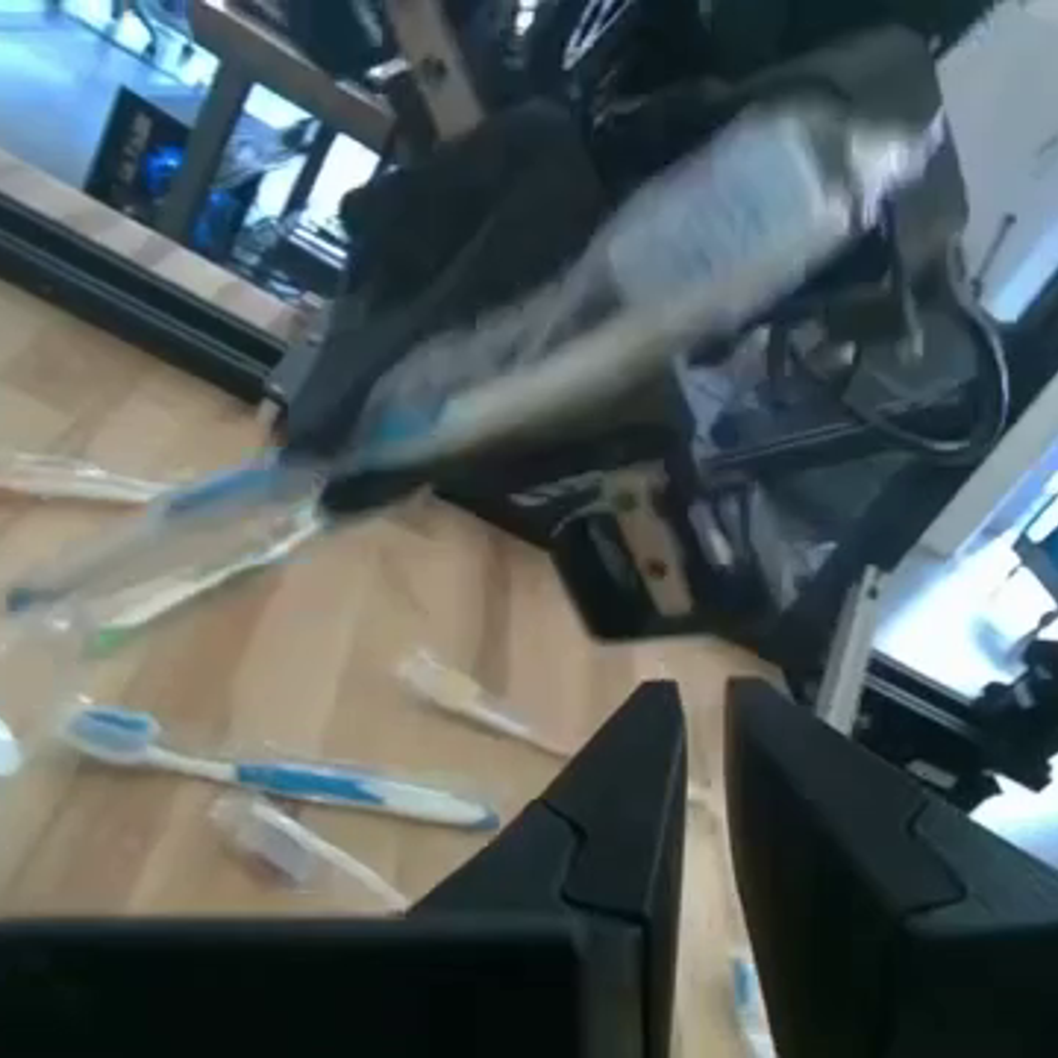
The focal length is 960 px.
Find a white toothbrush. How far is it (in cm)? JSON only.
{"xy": [110, 733], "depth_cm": 33.5}
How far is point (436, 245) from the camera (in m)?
0.190
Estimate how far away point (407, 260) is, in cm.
19.3
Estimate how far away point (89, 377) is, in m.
0.533
